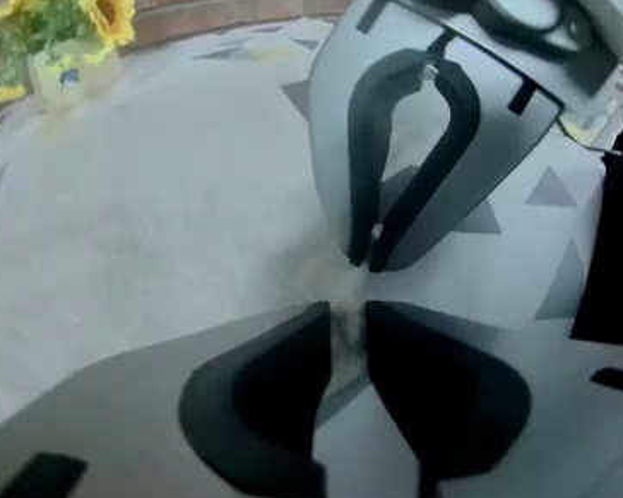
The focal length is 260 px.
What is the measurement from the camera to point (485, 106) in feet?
0.260

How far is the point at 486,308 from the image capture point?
123 mm

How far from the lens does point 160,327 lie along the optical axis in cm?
12.8

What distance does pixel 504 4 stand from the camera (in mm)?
48

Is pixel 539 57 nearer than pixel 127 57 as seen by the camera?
Yes

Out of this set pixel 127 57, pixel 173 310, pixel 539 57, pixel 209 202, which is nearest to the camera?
pixel 539 57

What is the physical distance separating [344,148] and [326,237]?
0.194 ft

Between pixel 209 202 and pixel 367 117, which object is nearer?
pixel 367 117

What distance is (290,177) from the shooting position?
0.177 meters

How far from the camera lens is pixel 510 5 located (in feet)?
0.154

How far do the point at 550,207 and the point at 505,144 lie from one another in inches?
5.00

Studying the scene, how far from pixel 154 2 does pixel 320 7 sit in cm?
34.6

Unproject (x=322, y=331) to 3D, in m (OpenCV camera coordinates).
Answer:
(0.003, 0.027, 0.086)

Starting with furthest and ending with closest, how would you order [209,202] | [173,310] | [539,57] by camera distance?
[209,202] → [173,310] → [539,57]

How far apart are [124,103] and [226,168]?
195 millimetres

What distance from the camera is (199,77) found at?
10.42 inches

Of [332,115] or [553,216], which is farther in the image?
[553,216]

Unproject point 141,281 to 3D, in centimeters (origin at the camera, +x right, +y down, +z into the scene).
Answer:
(-9.5, 2.2, 14.0)

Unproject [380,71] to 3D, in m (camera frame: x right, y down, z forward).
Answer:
(0.028, -0.075, 0.089)

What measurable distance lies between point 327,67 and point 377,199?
0.068 m

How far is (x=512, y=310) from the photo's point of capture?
0.393ft

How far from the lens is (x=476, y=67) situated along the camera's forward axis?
7.4cm

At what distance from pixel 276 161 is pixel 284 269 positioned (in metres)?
0.086
